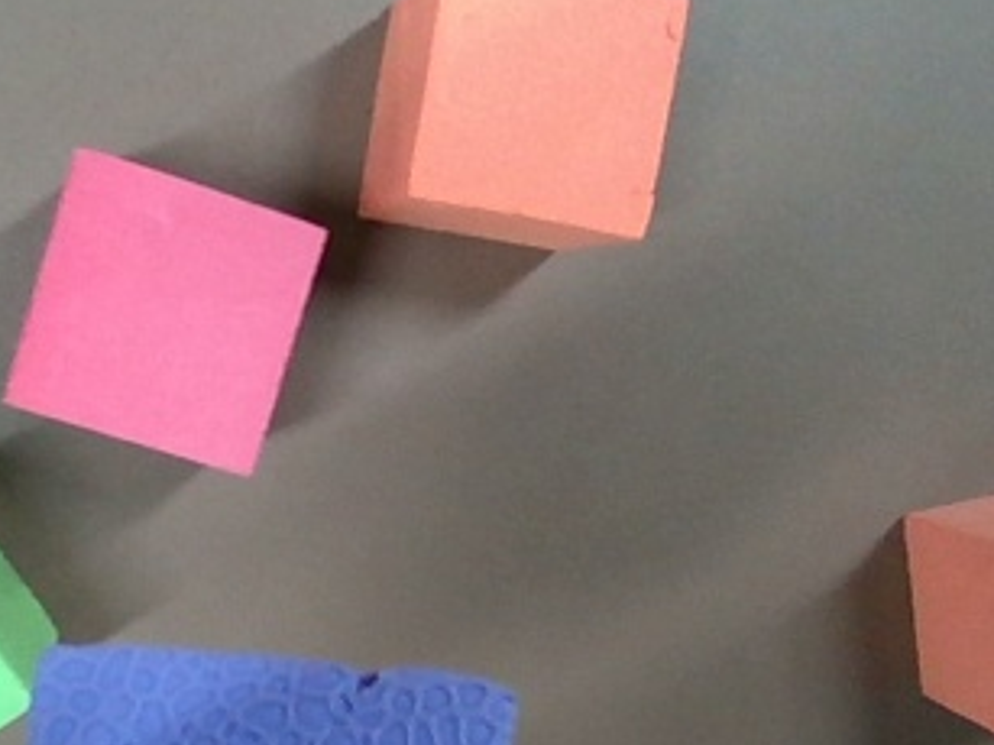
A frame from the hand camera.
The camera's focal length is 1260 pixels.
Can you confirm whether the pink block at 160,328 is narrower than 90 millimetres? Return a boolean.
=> true
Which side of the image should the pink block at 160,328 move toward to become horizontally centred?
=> right
